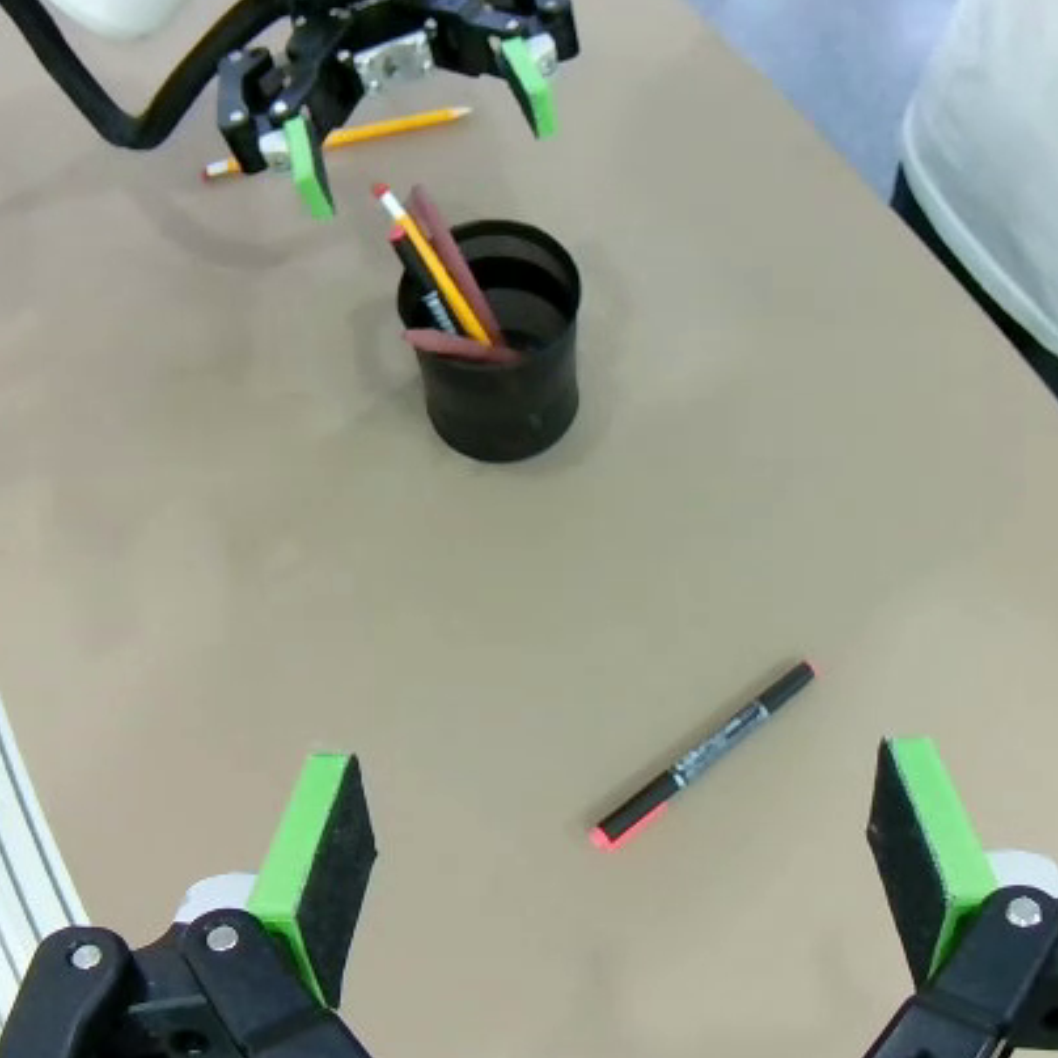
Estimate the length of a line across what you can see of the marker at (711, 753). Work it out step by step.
Real size ≈ 13.1 cm
Opposite edges: (598, 844), (813, 672)
Size in pixels = √((813 − 598)² + (844 − 672)²) = 275 px
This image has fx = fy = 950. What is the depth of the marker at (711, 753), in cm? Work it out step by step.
Distance from the camera = focal length × real size / size in pixels = 950 × 13.1 / 275 = 45.3 cm
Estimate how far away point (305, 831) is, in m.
0.112
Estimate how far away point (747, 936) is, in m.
0.405
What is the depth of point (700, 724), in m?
0.444
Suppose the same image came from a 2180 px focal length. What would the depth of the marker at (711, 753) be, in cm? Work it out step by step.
Distance from the camera = focal length × real size / size in pixels = 2180 × 13.1 / 275 = 103.8 cm
